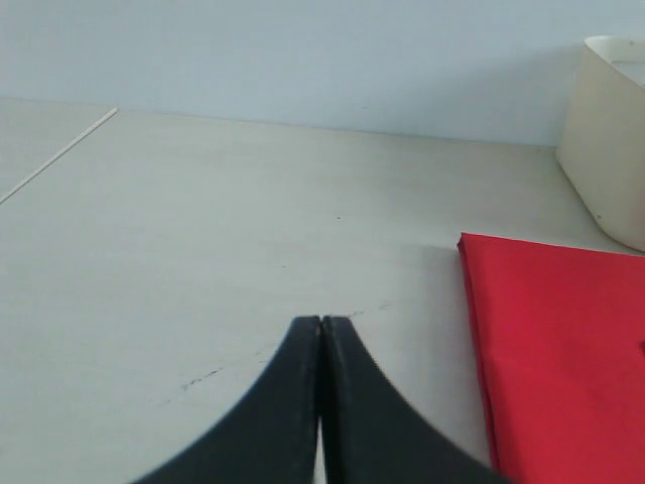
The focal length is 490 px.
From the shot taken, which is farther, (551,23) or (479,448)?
(551,23)

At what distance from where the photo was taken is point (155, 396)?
11.87 inches

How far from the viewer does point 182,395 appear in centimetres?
30.3

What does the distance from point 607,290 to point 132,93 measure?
581 mm

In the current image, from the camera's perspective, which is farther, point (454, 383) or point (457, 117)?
point (457, 117)

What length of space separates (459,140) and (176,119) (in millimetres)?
365

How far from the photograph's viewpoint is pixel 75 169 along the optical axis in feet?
1.740

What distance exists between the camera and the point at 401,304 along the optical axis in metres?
0.375

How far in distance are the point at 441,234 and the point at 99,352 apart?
0.295 m

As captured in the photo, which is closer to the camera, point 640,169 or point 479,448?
point 479,448

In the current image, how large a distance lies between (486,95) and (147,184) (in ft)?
1.302

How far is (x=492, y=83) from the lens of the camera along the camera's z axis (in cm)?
58.0

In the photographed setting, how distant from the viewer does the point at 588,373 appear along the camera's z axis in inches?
11.80

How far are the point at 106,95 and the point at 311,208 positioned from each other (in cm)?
36.2

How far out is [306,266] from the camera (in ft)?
1.338

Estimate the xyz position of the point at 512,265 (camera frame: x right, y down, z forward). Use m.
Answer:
(0.146, 0.035, 0.380)

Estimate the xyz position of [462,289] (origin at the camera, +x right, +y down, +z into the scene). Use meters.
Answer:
(0.111, 0.055, 0.390)

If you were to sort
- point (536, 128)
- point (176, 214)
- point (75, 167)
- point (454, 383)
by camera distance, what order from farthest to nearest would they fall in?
point (536, 128)
point (75, 167)
point (176, 214)
point (454, 383)

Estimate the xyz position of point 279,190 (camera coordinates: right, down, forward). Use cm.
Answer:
(-4.2, -3.0, 50.9)

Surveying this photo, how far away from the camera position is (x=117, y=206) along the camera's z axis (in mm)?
474

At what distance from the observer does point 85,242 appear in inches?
16.76

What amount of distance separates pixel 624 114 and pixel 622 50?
0.151 meters

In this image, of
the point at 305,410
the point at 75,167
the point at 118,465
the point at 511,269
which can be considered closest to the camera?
the point at 305,410
